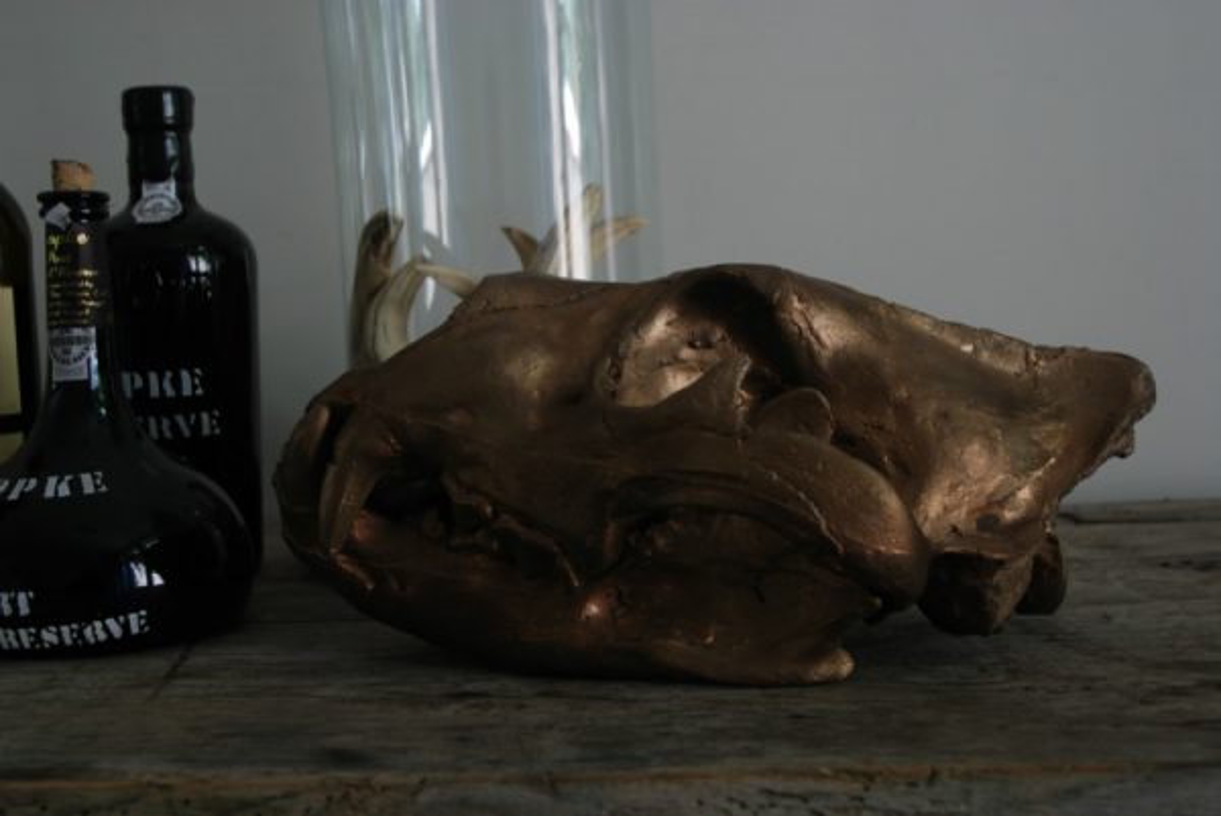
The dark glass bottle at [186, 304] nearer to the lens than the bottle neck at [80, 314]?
No
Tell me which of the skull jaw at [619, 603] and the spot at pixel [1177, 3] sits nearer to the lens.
The skull jaw at [619, 603] is the nearer one.
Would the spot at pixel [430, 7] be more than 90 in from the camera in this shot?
No
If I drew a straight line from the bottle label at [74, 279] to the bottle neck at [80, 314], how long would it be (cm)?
Approximately 1.9 cm.
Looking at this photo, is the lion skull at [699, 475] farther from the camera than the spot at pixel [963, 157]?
No
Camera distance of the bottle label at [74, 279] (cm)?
Its depth is about 107.4 cm.
